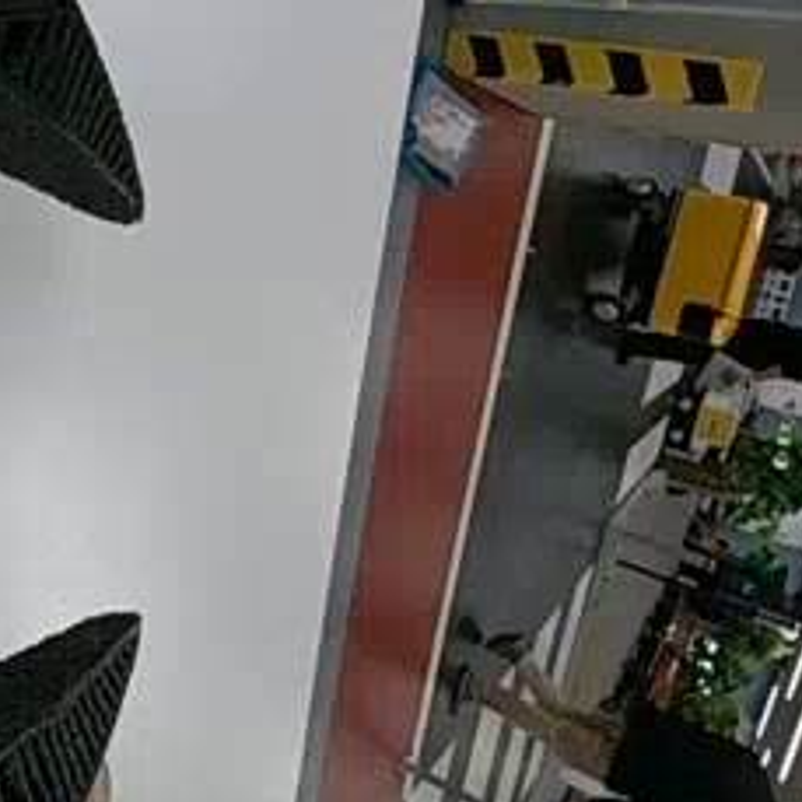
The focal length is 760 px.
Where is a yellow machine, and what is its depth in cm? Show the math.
Location: (677, 288)
Edge pixels: (661, 329), (692, 189)
Apparent size = √((692 - 661)² + (329 - 189)²) = 143 px
Physical size ≈ 70.1 cm
Distance = focal length × physical size / apparent size = 760 × 70.1 / 143 = 372.6 cm
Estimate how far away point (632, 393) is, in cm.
572.3
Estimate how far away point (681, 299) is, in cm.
374.1
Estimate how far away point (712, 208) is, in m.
3.672
